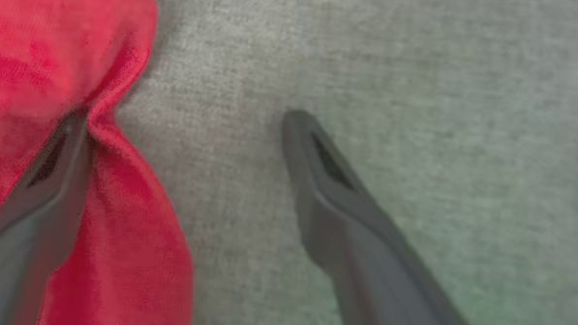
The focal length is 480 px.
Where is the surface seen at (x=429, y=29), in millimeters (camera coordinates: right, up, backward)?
(30, 29, -109)

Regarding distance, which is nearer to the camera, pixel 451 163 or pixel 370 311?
pixel 370 311

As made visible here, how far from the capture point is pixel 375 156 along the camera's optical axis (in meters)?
0.108

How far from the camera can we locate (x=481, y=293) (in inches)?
4.29

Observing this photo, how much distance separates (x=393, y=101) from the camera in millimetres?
108

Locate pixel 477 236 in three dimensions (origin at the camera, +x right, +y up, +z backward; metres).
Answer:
(0.037, -0.014, -0.109)

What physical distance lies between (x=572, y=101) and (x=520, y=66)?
0.012 meters

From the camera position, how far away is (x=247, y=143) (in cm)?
10.7

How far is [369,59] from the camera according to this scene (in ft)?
0.354

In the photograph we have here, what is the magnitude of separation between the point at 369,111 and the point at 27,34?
0.242 feet

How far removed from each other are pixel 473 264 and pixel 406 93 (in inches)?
1.45

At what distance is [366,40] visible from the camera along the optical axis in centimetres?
10.8

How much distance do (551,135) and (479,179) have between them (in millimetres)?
17

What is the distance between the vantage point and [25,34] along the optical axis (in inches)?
3.36

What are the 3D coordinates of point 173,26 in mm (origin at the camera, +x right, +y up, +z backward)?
(-26, 31, -106)

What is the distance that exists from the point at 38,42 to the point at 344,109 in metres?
0.066

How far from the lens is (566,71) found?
110mm

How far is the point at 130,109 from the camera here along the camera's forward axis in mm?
96

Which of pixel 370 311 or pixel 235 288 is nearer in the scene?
pixel 370 311

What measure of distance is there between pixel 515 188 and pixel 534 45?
30 millimetres
